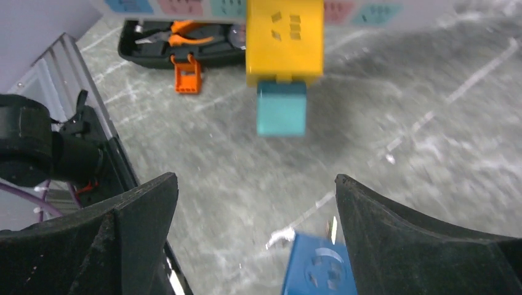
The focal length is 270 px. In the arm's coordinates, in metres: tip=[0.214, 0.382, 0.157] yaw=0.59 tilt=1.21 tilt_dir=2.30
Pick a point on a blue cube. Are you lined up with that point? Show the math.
Blue cube: pixel (317, 270)
Where the gripper would land if it went straight down: (309, 204)
Gap right in the picture: about 0.016 m
Gap up in the picture: about -0.055 m
Picture right, in the arm's axes = (cos(yaw), sin(yaw)) = (cos(0.59), sin(0.59)) = (0.831, 0.556)
Picture up, in the arm's axes = (-sin(yaw), cos(yaw)) = (-0.556, 0.831)
Move = gap right * picture right + gap up * picture up = 0.016 * (0.831, 0.556) + (-0.055) * (-0.556, 0.831) = (0.044, -0.037) m
Goal = tip + move = (0.214, 0.382) + (0.044, -0.037) = (0.258, 0.345) m
Distance to move = sqrt(0.044^2 + (-0.037)^2) = 0.057 m
Lined up (within 0.02 m)? 0.057 >= 0.02, so no
